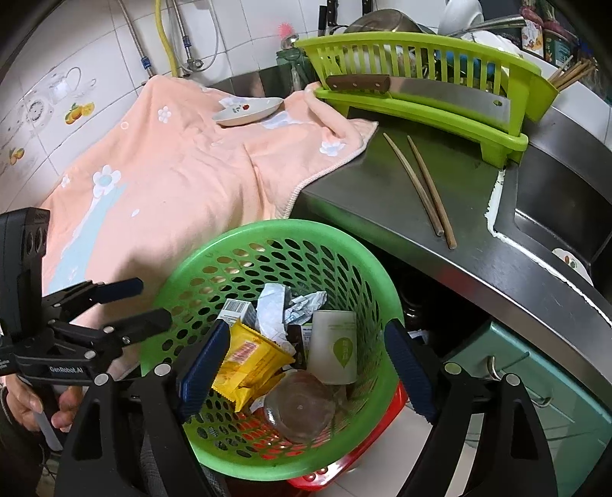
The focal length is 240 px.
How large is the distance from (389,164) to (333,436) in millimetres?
303

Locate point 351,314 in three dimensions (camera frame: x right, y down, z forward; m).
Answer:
(0.054, 0.063, 0.265)

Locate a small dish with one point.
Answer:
(249, 111)

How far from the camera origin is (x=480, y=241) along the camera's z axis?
0.18 meters

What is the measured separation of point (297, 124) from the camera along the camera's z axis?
0.36 m

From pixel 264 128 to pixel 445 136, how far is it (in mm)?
348

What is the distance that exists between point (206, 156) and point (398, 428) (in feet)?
1.96

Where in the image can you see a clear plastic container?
(300, 407)

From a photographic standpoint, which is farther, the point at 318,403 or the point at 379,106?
the point at 379,106

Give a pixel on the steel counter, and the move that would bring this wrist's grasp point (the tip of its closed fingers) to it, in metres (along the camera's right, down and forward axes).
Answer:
(383, 199), offset (0.080, -0.100, 0.101)

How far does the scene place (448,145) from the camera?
0.29 metres

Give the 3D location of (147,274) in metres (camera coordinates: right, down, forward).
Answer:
(-0.189, 0.017, 0.237)

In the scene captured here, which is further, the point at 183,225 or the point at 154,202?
the point at 154,202

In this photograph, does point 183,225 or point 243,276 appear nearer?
point 183,225

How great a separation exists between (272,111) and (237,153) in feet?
0.85

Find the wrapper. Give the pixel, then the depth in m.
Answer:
(251, 363), 0.236 m

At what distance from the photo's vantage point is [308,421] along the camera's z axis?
0.18m

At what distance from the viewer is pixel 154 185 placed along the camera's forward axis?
36.2 cm

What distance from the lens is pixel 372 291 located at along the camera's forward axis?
0.22m

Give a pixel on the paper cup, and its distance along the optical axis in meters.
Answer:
(335, 346), 0.247 meters

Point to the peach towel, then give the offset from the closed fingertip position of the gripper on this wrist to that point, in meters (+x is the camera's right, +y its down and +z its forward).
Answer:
(184, 168), offset (-0.221, -0.203, 0.236)

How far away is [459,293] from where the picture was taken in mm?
179

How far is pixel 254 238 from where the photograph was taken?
28.8 cm
